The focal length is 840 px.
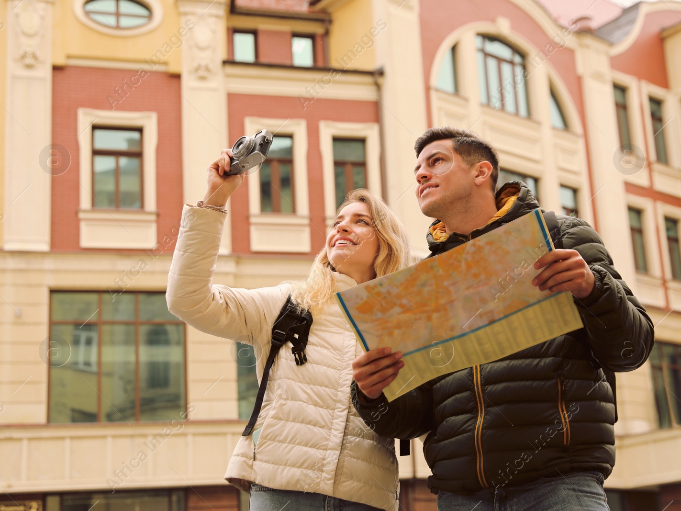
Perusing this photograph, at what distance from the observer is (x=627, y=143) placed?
858 inches

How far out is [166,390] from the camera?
15.1m

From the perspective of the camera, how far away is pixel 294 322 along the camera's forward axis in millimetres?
3747

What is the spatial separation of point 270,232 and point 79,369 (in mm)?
4422

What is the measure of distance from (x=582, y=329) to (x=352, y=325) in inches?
33.3

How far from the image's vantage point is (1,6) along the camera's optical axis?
634 inches

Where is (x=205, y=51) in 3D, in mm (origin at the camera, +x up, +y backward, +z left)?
(4117, -16881, 2729)

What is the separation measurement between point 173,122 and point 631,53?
42.9ft

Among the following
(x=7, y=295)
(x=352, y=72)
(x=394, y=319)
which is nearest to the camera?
(x=394, y=319)

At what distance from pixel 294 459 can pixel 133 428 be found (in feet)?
38.4

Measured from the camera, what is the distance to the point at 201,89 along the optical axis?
16771 millimetres

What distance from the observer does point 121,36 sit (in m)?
16.8

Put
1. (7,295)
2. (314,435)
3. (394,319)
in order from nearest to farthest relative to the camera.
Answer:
(394,319)
(314,435)
(7,295)

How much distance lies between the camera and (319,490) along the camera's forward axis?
3.42m

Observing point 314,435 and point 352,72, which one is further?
point 352,72

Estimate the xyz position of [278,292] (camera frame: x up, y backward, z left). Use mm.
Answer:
(-173, -3885, 289)

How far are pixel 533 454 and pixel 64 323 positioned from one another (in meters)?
13.3

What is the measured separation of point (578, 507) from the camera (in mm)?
2789

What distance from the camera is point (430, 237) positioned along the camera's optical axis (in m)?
3.48

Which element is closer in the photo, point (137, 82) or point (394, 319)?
point (394, 319)

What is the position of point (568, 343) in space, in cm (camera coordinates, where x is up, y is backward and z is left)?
(-31, -298, -81)

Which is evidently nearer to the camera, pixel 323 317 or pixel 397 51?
pixel 323 317

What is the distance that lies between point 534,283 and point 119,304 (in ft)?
44.1
